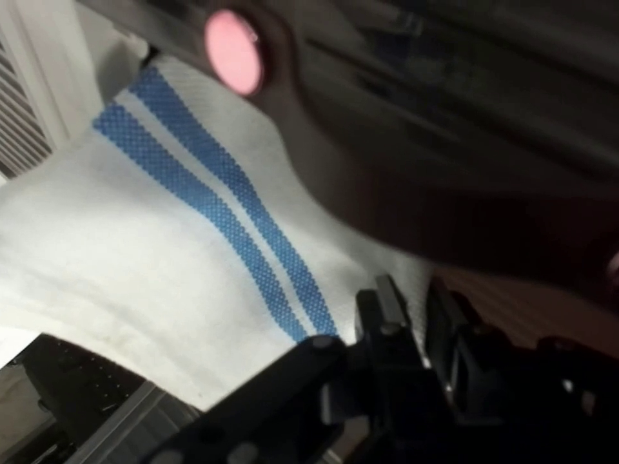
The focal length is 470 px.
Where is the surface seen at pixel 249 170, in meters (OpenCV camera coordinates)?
(-0.020, -0.020, 0.157)

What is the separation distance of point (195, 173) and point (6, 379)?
2.20 meters

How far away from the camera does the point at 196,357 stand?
181 millimetres

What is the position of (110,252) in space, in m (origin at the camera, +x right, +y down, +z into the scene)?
(-0.068, 0.007, 0.163)

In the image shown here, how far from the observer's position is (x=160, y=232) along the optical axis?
0.533 ft

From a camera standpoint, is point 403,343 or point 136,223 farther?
point 136,223

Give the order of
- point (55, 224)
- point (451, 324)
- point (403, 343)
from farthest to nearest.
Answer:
point (55, 224) > point (451, 324) > point (403, 343)

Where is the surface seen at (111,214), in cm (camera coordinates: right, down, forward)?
(-6.5, -0.6, 15.7)

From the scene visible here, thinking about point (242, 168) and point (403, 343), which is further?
point (242, 168)

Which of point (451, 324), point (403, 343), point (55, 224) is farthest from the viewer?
point (55, 224)

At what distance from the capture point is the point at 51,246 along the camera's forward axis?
0.522 ft

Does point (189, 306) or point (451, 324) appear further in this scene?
point (189, 306)

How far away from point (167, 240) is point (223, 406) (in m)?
0.09

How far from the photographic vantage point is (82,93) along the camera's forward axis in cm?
15.9

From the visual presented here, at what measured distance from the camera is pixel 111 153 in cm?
14.9

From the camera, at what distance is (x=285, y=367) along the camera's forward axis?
0.10 m

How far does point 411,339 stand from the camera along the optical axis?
0.11m

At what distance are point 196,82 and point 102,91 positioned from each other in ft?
0.10

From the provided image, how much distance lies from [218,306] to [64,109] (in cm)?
9.3

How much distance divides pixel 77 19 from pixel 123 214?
0.06 metres

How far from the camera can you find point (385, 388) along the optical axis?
0.09 m

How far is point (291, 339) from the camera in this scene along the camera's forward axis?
112 mm

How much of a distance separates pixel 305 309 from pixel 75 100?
10.9cm
